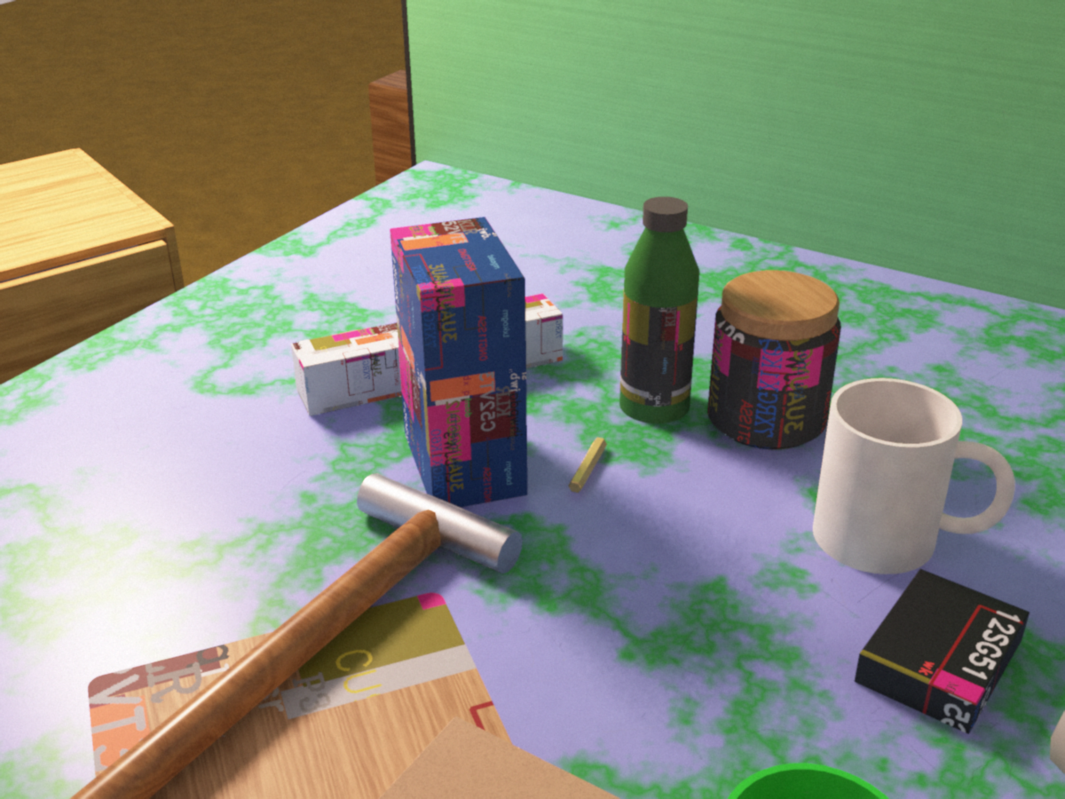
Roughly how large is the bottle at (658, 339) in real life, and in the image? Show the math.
Real size: about 16.4 cm
Edge pixels: (655, 423), (665, 196)
Size in pixels = sqrt((665 - 655)^2 + (423 - 196)^2) = 227 px
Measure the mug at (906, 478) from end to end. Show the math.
Real size: about 11.0 cm
Edge pixels: (822, 466), (1014, 495)
Size in pixels = sqrt((1014 - 822)^2 + (495 - 466)^2) = 194 px
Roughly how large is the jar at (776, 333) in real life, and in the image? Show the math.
Real size: about 12.4 cm
Edge pixels: (766, 448), (782, 271)
Size in pixels = sqrt((782 - 766)^2 + (448 - 271)^2) = 178 px
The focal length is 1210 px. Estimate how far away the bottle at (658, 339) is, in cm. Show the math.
Distance = focal length * real size / size in pixels = 1210 * 16.4 / 227 = 87.4 cm
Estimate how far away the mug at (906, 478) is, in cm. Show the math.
Distance = focal length * real size / size in pixels = 1210 * 11.0 / 194 = 68.6 cm
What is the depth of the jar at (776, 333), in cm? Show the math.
Distance = focal length * real size / size in pixels = 1210 * 12.4 / 178 = 84.3 cm
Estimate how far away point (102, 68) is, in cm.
439.0
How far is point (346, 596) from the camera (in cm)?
68.5
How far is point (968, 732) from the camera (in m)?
0.626
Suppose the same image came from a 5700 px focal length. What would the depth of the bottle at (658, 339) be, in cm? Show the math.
Distance = focal length * real size / size in pixels = 5700 * 16.4 / 227 = 411.8 cm
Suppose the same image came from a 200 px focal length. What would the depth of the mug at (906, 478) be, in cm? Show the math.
Distance = focal length * real size / size in pixels = 200 * 11.0 / 194 = 11.3 cm
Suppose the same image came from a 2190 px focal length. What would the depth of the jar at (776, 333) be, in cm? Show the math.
Distance = focal length * real size / size in pixels = 2190 * 12.4 / 178 = 152.6 cm
